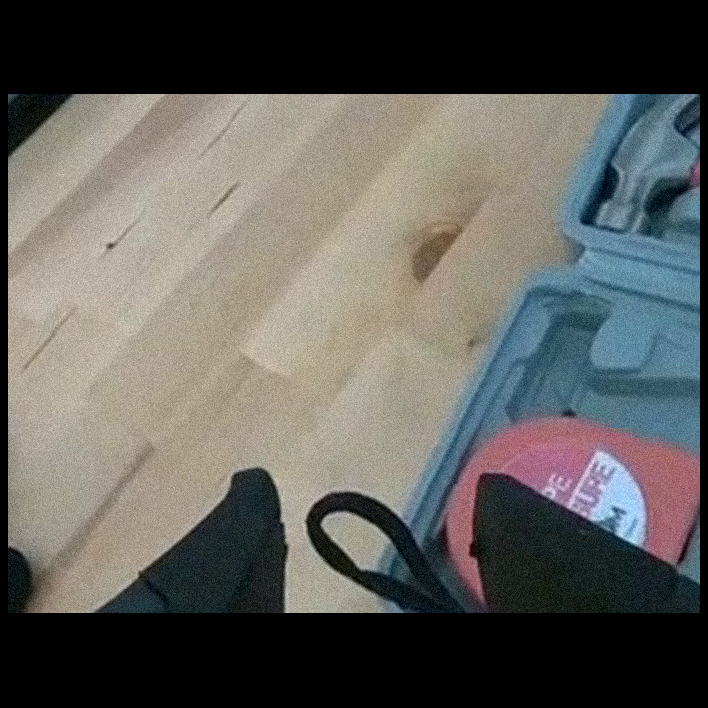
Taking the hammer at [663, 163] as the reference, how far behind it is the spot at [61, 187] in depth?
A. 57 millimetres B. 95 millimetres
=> B
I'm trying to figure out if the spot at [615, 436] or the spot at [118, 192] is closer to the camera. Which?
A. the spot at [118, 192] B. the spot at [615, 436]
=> B
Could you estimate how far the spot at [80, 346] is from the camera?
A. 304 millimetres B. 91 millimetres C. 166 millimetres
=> A
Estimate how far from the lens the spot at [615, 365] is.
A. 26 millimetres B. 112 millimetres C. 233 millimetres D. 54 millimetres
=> C
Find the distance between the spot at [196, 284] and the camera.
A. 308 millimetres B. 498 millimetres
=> A
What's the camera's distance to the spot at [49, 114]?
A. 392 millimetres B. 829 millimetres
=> A
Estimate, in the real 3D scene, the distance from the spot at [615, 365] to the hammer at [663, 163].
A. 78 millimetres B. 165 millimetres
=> A
